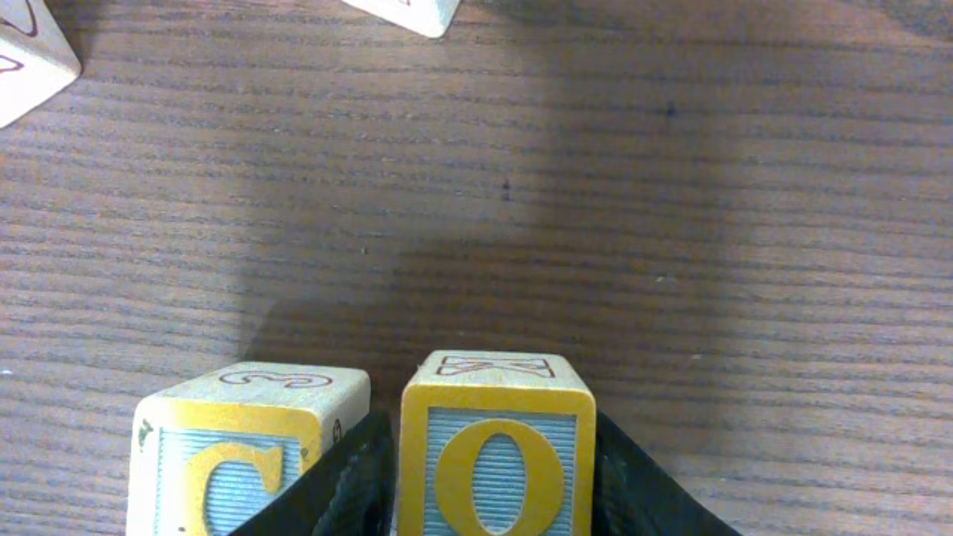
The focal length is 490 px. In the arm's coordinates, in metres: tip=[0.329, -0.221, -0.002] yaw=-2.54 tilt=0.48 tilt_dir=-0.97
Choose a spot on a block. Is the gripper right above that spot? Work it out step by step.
Block: pixel (498, 408)
Going straight down, the gripper lands at: (475, 439)
Error right in the image ~ 0.003 m
Error up in the image ~ 0.012 m
Image right, in the arm's axes = (cos(yaw), sin(yaw)) = (cos(-2.54), sin(-2.54)) = (-0.824, -0.566)
Image up, in the arm's axes = (-sin(yaw), cos(yaw)) = (0.566, -0.824)
Move = error right * image right + error up * image up = 0.003 * (-0.824, -0.566) + 0.012 * (0.566, -0.824) = (0.004, -0.012) m
New position = tip + move = (0.329, -0.221) + (0.004, -0.012) = (0.333, -0.233) m
Distance to move = sqrt(0.004**2 + (-0.012)**2) = 0.013 m
Lined up (within 0.02 m)? 0.013 < 0.02, so yes
